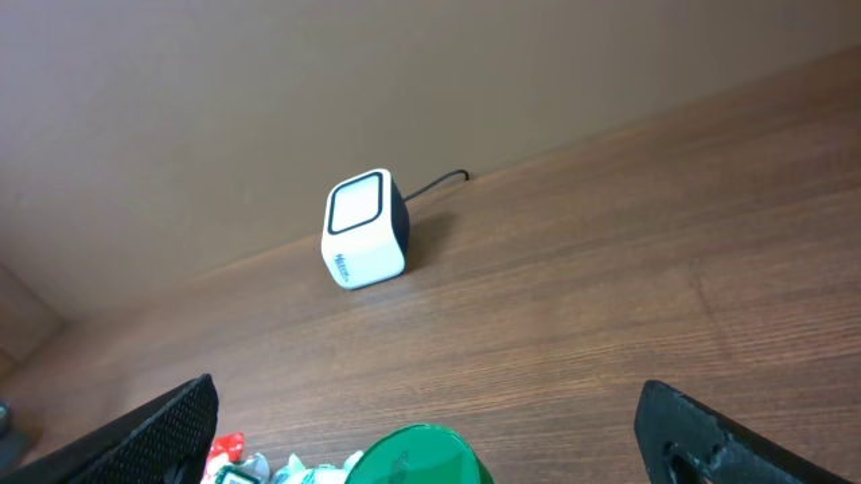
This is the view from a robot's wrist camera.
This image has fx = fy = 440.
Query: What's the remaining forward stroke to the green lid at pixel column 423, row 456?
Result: 6 cm
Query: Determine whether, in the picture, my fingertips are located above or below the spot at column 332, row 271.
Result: below
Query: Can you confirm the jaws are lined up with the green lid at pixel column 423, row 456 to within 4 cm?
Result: no
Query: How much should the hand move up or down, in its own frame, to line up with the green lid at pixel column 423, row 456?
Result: down by 9 cm
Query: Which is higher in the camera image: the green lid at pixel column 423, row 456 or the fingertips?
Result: the fingertips
